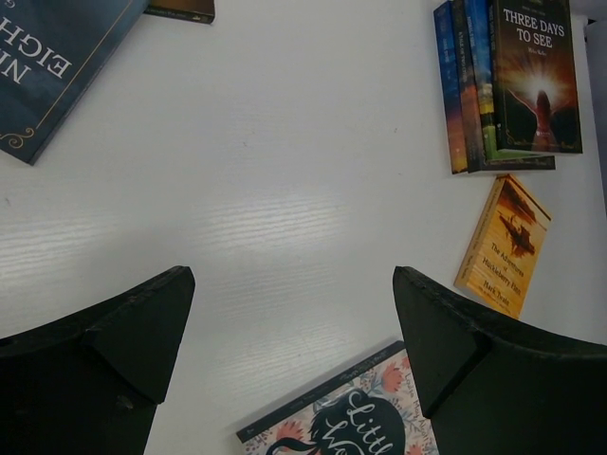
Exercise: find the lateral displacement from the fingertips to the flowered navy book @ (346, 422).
Maybe 44 mm right.
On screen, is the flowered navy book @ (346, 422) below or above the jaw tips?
In the shot, the flowered navy book @ (346, 422) is below the jaw tips.
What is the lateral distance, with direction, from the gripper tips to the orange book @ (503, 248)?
Probably 259 mm right.
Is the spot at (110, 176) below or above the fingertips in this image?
In the image, the spot at (110, 176) is above the fingertips.
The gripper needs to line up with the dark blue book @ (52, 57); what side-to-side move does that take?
167 mm left, approximately.
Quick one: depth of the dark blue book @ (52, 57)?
Maybe 251 mm.
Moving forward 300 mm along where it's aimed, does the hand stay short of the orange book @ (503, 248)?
no
